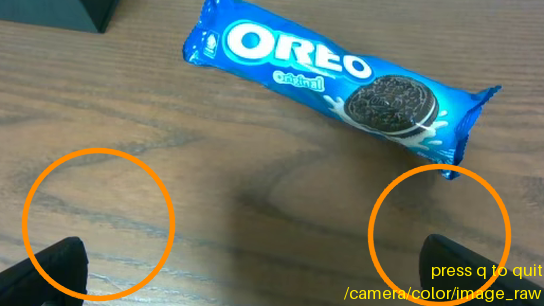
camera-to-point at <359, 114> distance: 19.9 cm
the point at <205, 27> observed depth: 21.0 cm
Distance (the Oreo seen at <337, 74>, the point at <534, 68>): 16.3 cm
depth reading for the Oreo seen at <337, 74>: 19.3 cm
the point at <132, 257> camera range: 19.0 cm
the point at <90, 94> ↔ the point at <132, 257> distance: 11.3 cm
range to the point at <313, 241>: 20.1 cm
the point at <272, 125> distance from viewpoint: 22.5 cm
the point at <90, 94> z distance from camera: 22.4 cm
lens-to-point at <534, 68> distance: 25.4 cm
